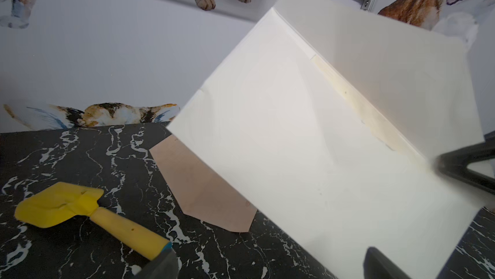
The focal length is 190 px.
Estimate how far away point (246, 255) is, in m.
0.266
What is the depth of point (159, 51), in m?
0.428
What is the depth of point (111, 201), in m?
0.283
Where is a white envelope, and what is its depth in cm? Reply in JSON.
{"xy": [326, 155], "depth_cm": 13.4}
